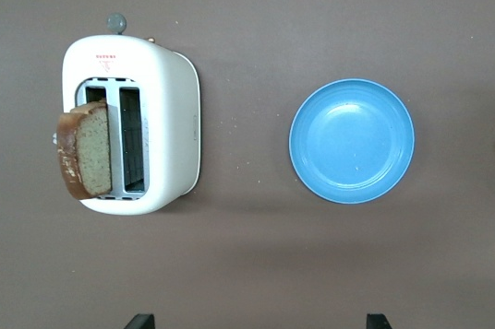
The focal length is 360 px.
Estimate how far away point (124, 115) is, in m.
0.448
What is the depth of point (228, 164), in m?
0.605
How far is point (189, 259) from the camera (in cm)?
64.1
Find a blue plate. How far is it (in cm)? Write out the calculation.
Position in the image: (353, 141)
Endpoints: (307, 186), (396, 96)
Apparent size = sqrt((396 - 307)^2 + (186 - 96)^2) = 127 px
Actual size ≈ 19.8 cm
Distance = focal length * actual size / apparent size = 360 * 19.8 / 127 = 56.1 cm
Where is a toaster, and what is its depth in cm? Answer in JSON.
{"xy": [166, 126], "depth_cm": 44.3}
